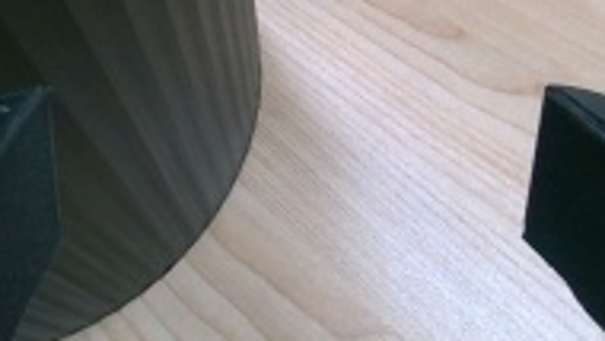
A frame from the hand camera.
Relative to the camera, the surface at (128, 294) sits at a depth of 0.22 m.
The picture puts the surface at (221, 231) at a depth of 0.23 m.
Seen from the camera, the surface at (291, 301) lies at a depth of 0.22 m.
